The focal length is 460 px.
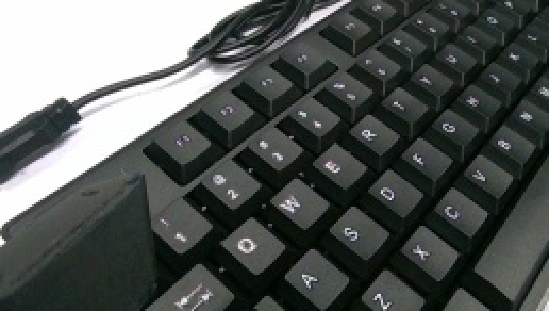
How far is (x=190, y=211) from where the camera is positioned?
0.135m

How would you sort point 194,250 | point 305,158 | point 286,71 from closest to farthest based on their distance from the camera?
1. point 194,250
2. point 305,158
3. point 286,71

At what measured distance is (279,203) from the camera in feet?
0.449

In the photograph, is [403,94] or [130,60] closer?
[403,94]

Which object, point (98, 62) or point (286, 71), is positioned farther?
point (98, 62)

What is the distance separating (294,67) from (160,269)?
0.084 m

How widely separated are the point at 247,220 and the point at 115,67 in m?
0.101

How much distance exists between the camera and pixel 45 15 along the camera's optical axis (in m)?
0.215

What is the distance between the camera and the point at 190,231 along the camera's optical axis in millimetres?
131

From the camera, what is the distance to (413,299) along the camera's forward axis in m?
0.122

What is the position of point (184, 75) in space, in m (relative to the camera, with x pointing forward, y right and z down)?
(0.196, -0.036, -0.033)

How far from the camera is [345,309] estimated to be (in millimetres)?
123

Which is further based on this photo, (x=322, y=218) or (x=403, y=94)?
(x=403, y=94)

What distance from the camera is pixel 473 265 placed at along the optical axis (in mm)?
129

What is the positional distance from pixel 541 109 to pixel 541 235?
0.188 feet

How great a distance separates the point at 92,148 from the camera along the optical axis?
0.172m

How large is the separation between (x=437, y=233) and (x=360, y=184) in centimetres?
2.8

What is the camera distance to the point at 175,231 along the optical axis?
0.430 ft

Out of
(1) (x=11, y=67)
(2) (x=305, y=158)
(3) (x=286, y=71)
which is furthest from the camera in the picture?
(1) (x=11, y=67)

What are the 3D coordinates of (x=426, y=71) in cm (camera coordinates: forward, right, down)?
(17.2, 5.9, -3.2)

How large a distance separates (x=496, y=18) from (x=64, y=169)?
0.184 metres

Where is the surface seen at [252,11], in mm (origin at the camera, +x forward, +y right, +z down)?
(211, -9, -65)

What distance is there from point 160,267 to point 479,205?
100mm
